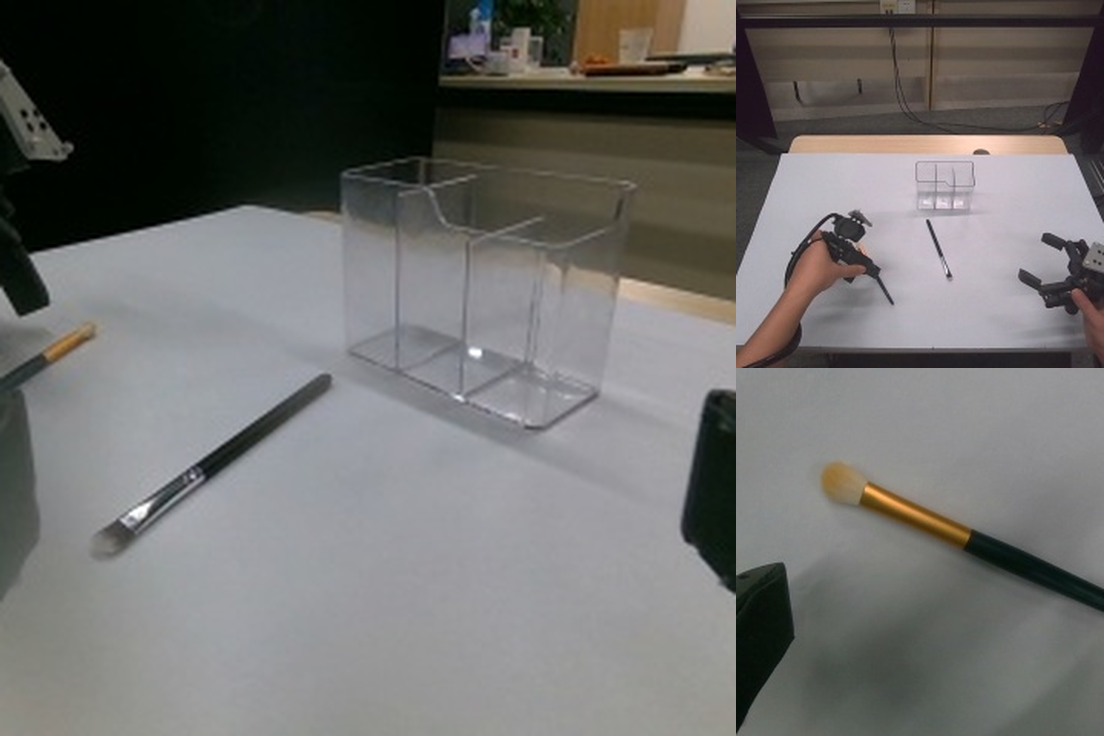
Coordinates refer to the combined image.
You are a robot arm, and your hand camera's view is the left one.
The span of the organizer at 483,283 from edge to edge is 13cm.
Between the gold-banded brush at 56,347 and the organizer at 483,283, the greater distance from the camera belongs to the gold-banded brush.
